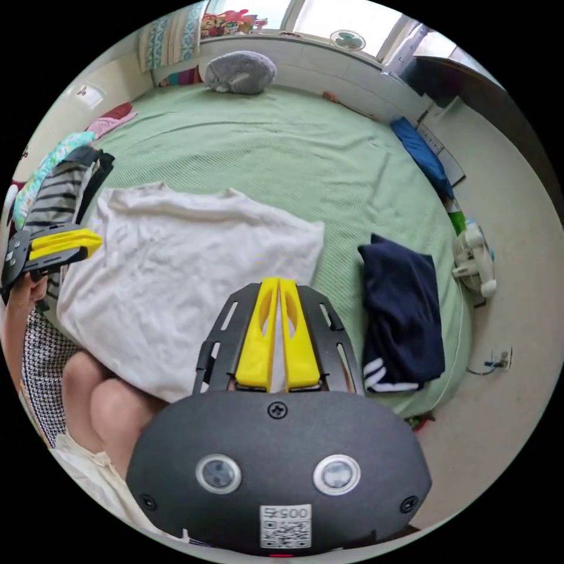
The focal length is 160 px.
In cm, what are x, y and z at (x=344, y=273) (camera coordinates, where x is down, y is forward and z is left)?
(-2.1, 25.7, -9.9)

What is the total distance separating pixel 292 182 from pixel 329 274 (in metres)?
0.198

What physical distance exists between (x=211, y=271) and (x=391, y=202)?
45.8cm

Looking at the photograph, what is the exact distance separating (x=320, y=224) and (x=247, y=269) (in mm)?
147

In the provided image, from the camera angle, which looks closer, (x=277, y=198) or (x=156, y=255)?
(x=156, y=255)

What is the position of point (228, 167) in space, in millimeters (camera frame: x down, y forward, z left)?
(-246, 279, 116)

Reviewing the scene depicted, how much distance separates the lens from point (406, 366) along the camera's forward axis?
0.686 ft

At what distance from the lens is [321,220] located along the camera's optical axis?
0.894 feet

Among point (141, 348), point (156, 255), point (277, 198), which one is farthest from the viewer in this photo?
point (277, 198)

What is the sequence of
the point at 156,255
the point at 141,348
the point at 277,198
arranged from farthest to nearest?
1. the point at 277,198
2. the point at 156,255
3. the point at 141,348

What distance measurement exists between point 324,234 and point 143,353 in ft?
1.126

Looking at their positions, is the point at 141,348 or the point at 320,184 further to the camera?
the point at 320,184

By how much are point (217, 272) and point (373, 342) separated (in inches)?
10.14

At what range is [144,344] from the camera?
0.182 metres

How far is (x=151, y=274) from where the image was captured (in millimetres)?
209

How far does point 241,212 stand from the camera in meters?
0.250

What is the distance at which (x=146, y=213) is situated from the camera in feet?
0.749

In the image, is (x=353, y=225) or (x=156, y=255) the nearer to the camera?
(x=156, y=255)

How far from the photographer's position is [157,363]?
0.180 m

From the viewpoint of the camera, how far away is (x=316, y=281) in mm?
245

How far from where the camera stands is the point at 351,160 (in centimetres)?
36.5

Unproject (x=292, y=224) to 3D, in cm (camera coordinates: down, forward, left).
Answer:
(-9.9, 25.3, -1.3)

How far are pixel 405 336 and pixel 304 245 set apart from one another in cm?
22.0
